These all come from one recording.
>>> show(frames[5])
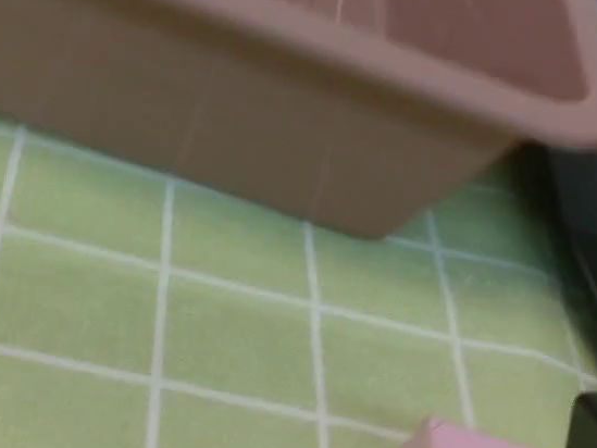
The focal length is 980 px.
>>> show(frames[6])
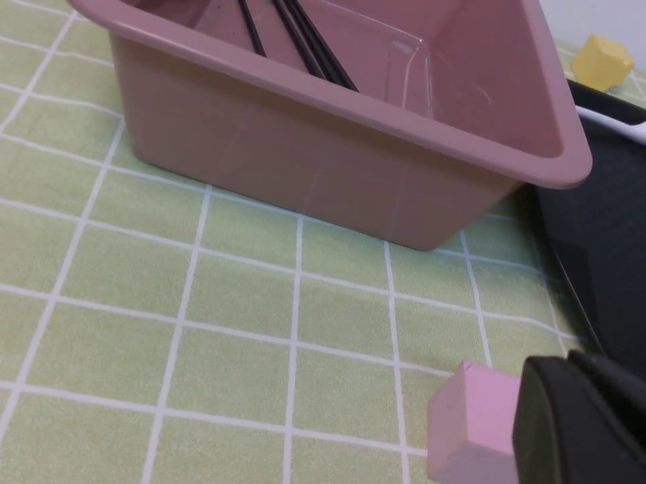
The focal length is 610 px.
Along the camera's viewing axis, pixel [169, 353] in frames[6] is 9.2 in out.
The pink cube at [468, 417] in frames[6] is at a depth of 8.6 in.
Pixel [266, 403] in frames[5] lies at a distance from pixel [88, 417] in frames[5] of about 2.0 in.
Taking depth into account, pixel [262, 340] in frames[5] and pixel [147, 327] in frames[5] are 1.3 in apart.
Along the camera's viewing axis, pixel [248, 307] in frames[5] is 11.2 in out.
